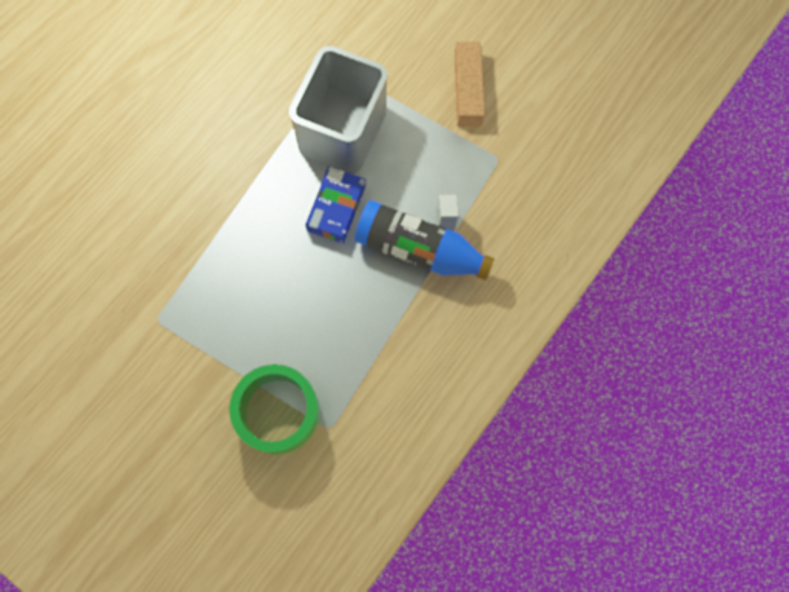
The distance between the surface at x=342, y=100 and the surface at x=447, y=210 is 222 millimeters.
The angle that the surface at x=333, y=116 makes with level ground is 0 degrees.
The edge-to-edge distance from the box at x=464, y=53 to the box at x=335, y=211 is 149 millimeters.
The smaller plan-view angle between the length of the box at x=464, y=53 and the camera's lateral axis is 89 degrees.
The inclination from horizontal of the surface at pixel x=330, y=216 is 0 degrees.
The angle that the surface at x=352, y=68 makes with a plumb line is 0 degrees.
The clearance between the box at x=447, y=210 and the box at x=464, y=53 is 119 millimeters.
